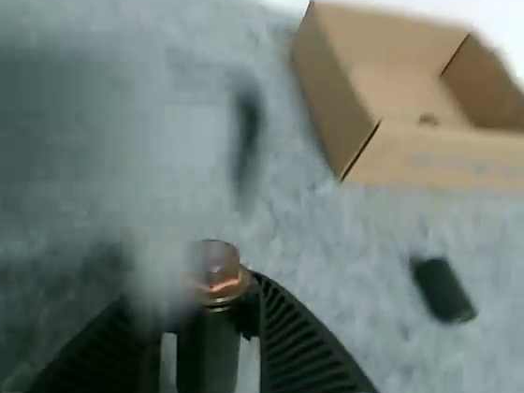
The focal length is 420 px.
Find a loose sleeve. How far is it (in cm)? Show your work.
Pixel: (443, 289)
Edges: (423, 298), (459, 280)
Size in pixels = √((459 − 423)² + (298 − 280)²) = 40 px
Actual size ≈ 2.0 cm
Distance from the camera = focal length × actual size ÷ size in pixels = 420 × 2.0 ÷ 40 = 21.0 cm
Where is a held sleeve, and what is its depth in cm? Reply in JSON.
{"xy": [207, 345], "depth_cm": 11.1}
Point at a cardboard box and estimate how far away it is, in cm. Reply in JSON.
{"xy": [430, 164], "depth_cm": 26.9}
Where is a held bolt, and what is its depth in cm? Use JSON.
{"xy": [210, 271], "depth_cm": 10.9}
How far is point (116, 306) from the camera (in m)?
0.103
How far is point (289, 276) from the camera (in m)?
0.215
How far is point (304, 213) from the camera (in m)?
0.246
